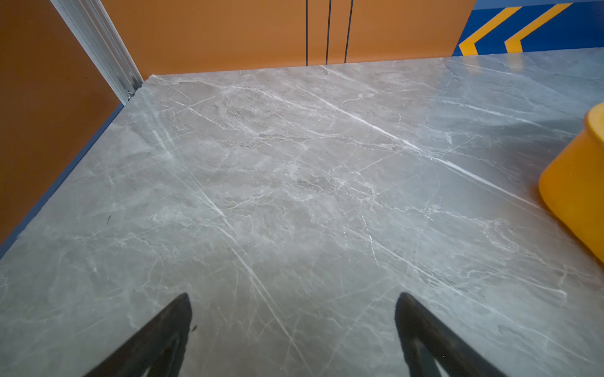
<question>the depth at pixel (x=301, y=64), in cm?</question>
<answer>40.4 cm from the camera.</answer>
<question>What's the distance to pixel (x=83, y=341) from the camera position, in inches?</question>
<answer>Maybe 5.4 in.</answer>
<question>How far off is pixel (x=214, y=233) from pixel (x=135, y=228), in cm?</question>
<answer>My estimate is 7.3 cm.</answer>
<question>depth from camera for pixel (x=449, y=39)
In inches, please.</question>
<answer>15.1 in from the camera.</answer>
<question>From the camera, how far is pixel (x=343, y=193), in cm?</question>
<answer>20.0 cm, roughly.</answer>
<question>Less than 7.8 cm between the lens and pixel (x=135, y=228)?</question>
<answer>nope</answer>
